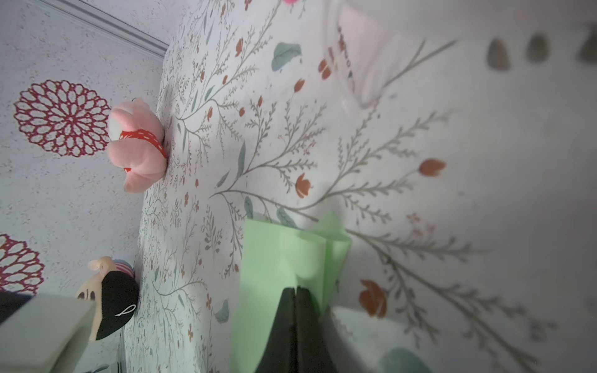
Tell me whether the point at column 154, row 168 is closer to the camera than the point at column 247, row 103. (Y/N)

N

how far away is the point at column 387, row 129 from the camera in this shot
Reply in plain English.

The point at column 387, row 129 sits about 7.8 cm away.

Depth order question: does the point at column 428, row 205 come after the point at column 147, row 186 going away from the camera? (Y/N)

N

